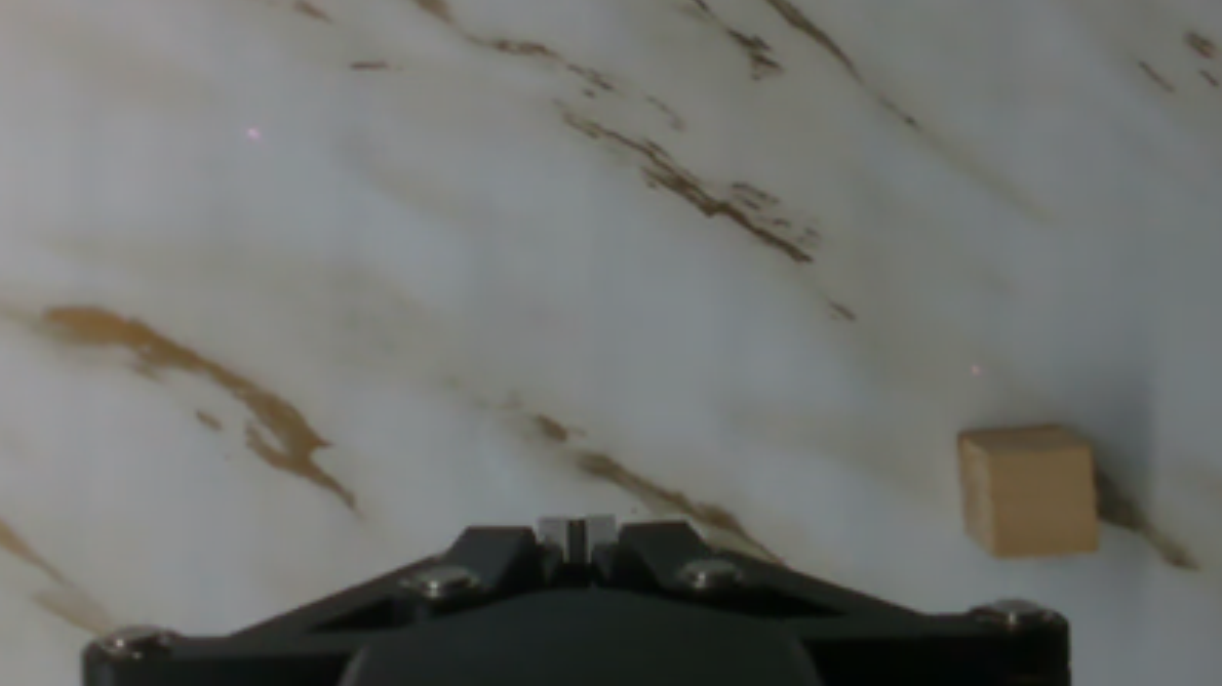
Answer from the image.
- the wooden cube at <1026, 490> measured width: 36 mm
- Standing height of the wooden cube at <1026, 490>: 33 mm
